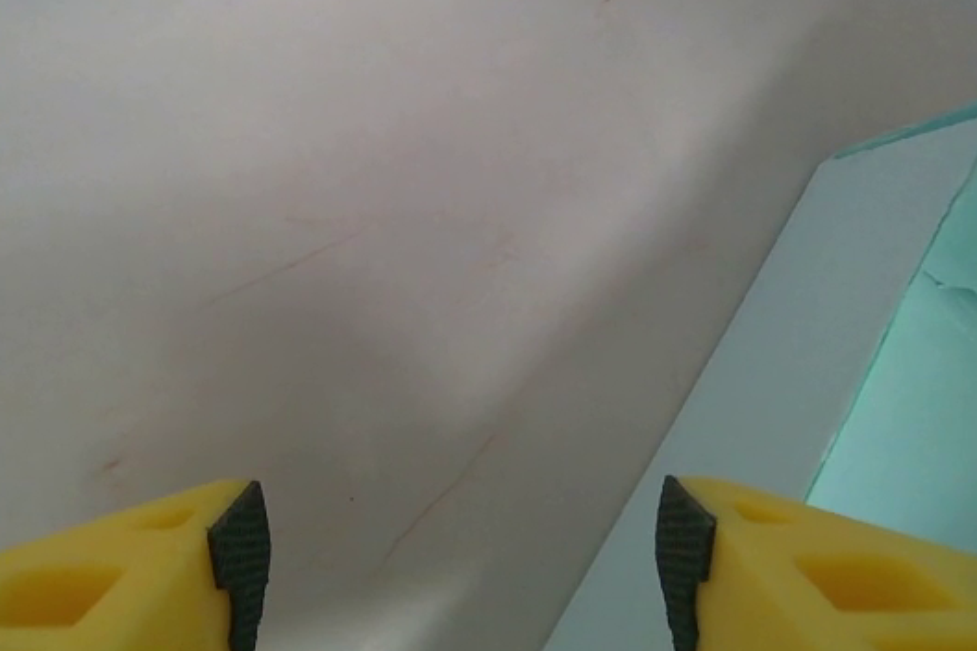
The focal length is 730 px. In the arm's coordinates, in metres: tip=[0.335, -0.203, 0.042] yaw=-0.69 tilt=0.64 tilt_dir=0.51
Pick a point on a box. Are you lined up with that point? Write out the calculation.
Box: at (916, 254)
Going straight down, the gripper lands at: (420, 481)
Gap right in the image ~ 0.065 m
Gap up in the image ~ 0.033 m
Image right, in the arm's axes = (cos(yaw), sin(yaw)) = (cos(-0.69), sin(-0.69)) = (0.771, -0.637)
Image up, in the arm's axes = (-sin(yaw), cos(yaw)) = (0.637, 0.771)
Move = gap right * image right + gap up * image up = 0.065 * (0.771, -0.637) + 0.033 * (0.637, 0.771) = (0.071, -0.016) m
Goal = tip + move = (0.335, -0.203) + (0.071, -0.016) = (0.406, -0.219) m
Distance to move = sqrt(0.071**2 + (-0.016)**2) = 0.073 m
Lined up (within 0.02 m)? 0.073 >= 0.02, so no
